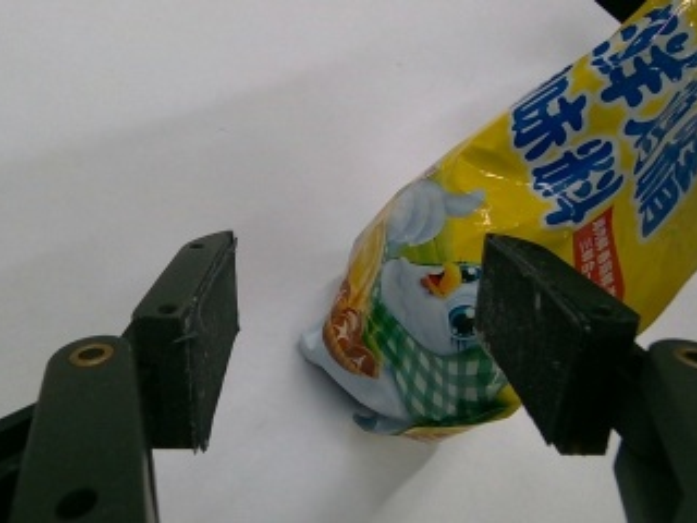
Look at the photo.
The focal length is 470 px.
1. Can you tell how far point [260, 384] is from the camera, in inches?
Approximately 7.4 inches.
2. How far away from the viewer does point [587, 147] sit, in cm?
I'd estimate 13.6 centimetres.
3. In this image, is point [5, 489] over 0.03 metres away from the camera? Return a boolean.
True
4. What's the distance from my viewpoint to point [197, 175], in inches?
Around 8.9 inches.
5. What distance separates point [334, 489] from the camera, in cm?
Somewhere near 18.0 centimetres.
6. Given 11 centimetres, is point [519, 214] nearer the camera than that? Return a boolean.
False
